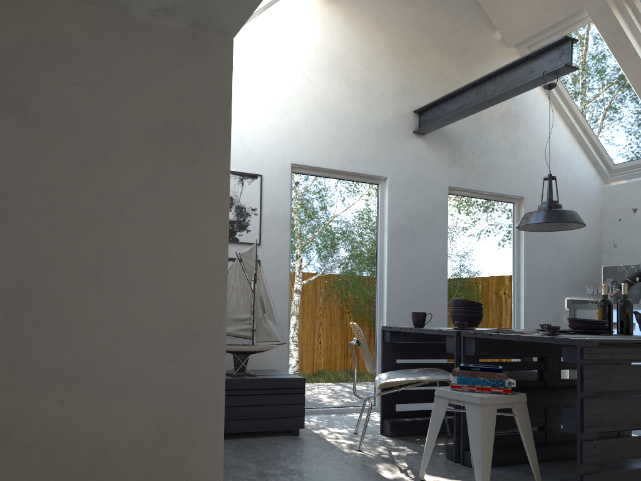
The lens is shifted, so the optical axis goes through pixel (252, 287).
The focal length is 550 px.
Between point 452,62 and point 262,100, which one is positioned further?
point 452,62

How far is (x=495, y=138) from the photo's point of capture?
5.49 metres

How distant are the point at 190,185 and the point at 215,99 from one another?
0.42 metres

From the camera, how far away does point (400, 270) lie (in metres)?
5.01

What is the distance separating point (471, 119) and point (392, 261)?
172cm

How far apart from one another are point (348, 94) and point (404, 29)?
36.8 inches

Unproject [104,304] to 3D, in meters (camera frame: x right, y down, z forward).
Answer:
(-0.61, 0.07, 2.27)

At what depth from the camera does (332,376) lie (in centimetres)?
482

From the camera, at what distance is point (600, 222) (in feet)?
19.8

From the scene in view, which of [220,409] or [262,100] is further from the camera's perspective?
[262,100]

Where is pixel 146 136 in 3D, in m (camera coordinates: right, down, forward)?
(-0.45, -0.65, 2.36)

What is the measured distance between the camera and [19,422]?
84.2 inches

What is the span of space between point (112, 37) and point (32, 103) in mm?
449

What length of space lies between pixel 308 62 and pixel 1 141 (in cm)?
327

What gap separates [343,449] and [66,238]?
2241 mm

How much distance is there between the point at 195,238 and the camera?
7.97 ft

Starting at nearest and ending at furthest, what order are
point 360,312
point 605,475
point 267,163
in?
point 605,475
point 267,163
point 360,312

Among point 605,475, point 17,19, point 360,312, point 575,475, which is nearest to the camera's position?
point 17,19

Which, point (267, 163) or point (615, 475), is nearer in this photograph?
point (615, 475)

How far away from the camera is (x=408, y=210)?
5.07 m

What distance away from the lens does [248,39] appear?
14.8ft

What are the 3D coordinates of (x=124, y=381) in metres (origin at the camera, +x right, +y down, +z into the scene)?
(-0.54, 0.39, 2.30)

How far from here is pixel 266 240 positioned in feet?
14.8
